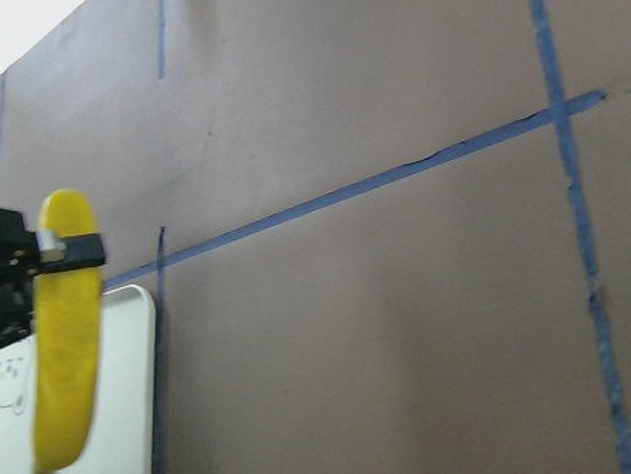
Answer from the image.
The range from the camera to the point at x=552, y=0 is 41 centimeters.
When the point at x=372, y=263 and the point at x=129, y=354 are compared by distance to the camera, the closer is the point at x=372, y=263.
From the lens, the point at x=548, y=386 is about 37 centimeters away.
For the point at x=161, y=183 versus the point at x=423, y=194, closer to the camera is the point at x=423, y=194.
Looking through the camera, the point at x=137, y=262 is about 67 centimeters away.
